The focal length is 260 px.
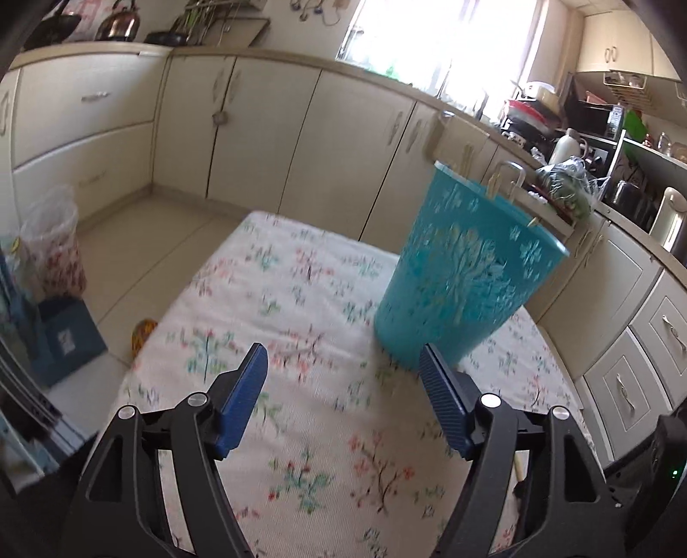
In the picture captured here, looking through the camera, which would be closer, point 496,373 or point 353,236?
point 496,373

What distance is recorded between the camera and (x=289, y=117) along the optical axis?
33.39 inches

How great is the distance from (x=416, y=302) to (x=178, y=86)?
1279 mm

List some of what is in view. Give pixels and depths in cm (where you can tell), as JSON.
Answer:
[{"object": "teal perforated basket", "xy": [464, 275], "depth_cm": 16.1}, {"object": "blue box", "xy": [69, 339]}, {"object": "bagged bin", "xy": [52, 249]}]

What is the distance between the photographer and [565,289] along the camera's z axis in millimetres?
717

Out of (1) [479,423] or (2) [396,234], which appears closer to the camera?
(1) [479,423]

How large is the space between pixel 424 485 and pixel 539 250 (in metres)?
0.17

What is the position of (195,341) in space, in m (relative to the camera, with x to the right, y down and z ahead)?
(-0.106, 0.045, 0.166)

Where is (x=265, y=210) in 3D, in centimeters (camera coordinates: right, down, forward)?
(-32.6, -29.5, 107.8)

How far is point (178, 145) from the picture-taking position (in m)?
0.92

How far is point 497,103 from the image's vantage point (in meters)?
1.13

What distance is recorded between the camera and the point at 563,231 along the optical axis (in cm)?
70.6

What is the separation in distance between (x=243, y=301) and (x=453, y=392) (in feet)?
0.60

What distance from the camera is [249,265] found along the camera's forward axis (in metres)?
0.25

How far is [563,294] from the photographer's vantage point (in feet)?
2.37

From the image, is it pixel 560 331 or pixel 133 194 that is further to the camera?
pixel 133 194

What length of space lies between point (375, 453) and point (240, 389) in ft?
0.39

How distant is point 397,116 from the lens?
0.81 metres
